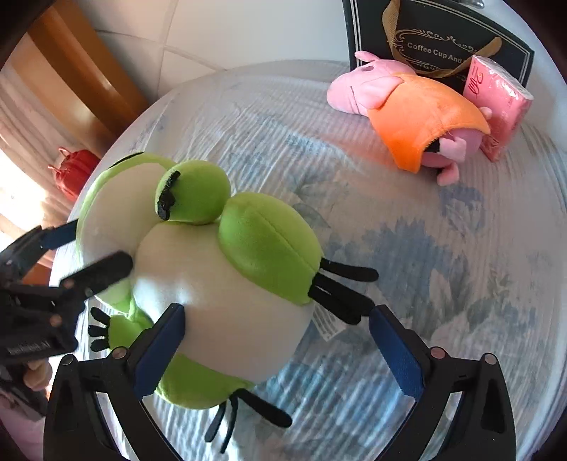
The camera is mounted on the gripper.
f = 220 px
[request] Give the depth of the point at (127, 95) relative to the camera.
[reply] 0.378 m
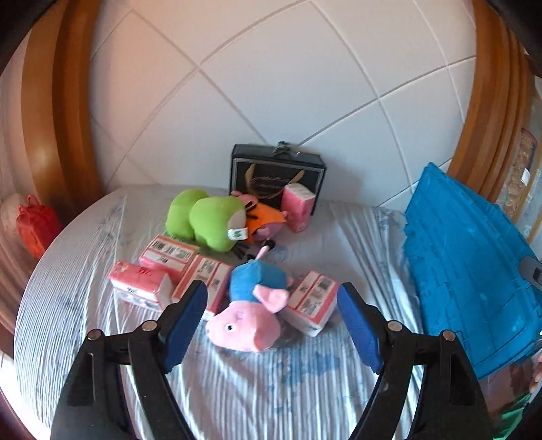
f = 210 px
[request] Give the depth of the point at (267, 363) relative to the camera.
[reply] 0.304 m
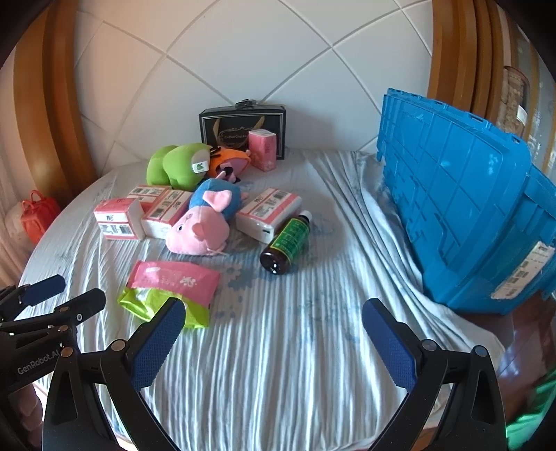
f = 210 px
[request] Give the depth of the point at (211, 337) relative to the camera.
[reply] 0.264 m
